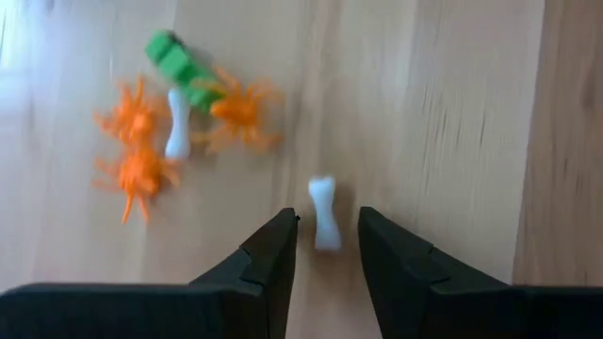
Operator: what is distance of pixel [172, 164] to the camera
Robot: Roughly 11 cm.
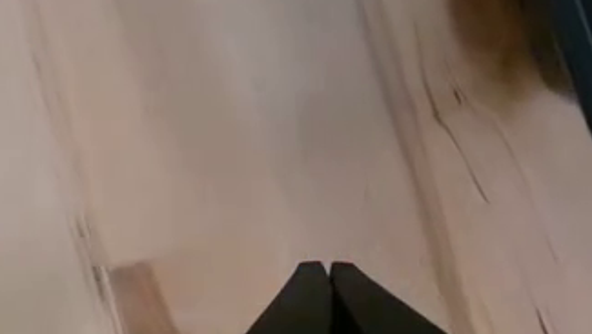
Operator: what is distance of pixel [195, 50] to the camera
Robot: Roughly 15 cm.
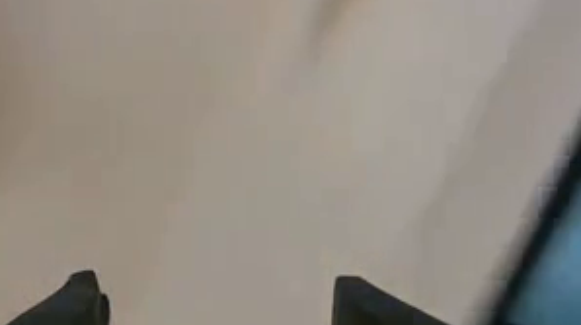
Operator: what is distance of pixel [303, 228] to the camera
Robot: Roughly 19 cm.
